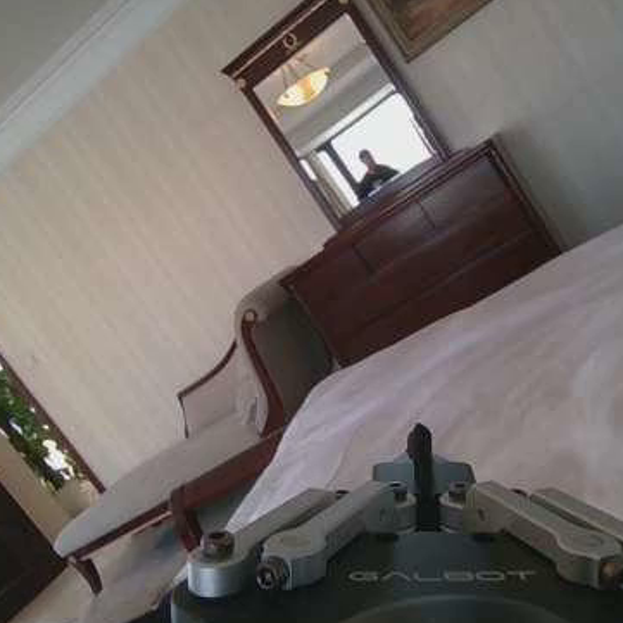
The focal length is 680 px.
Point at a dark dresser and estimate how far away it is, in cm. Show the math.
Pixel: (449, 237)
Opposite edges: (311, 315), (524, 193)
Size in pixels = sqrt((524 - 311)^2 + (315 - 193)^2) = 245 px
Actual size: about 112.0 cm
Depth = focal length * actual size / size in pixels = 680 * 112.0 / 245 = 310.9 cm
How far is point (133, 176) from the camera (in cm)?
372.3
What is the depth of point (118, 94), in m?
3.595
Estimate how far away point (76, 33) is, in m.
3.427
